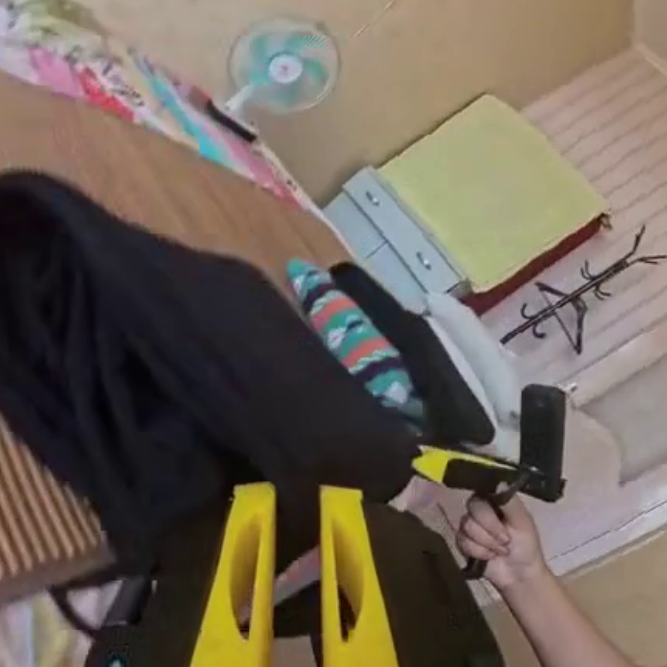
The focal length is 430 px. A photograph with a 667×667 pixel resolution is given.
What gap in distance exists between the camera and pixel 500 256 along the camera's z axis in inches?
113.15

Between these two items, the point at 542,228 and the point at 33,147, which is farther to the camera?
the point at 542,228

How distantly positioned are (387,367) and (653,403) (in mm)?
2848

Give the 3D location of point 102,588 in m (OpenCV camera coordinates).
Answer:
(-0.166, 0.168, 0.242)

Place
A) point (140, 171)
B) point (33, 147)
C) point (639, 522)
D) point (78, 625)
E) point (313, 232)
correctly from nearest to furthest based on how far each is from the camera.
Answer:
point (78, 625), point (33, 147), point (140, 171), point (313, 232), point (639, 522)

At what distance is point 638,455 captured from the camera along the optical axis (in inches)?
105.00

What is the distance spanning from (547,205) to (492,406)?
2268 millimetres

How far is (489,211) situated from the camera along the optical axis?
9.665 feet

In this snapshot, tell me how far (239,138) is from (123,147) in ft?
3.720

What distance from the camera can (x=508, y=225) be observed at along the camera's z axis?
113.76 inches

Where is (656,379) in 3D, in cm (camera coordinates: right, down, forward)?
(231.6, 13.4, 270.1)

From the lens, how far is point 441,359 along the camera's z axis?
0.922 m

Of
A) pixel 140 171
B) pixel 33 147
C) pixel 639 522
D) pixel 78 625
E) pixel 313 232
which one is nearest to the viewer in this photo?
pixel 78 625

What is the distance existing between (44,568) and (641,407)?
347.7cm

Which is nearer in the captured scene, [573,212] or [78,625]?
[78,625]

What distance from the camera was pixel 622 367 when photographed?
2.793 m

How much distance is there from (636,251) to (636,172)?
667mm

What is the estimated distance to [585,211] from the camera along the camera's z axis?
272.0 cm

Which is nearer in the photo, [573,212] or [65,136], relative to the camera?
[65,136]

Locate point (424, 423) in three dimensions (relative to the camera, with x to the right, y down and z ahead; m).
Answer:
(0.191, 0.178, 0.886)

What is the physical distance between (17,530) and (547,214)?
3208mm

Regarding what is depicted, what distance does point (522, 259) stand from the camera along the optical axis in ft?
9.283

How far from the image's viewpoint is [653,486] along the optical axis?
2574 mm
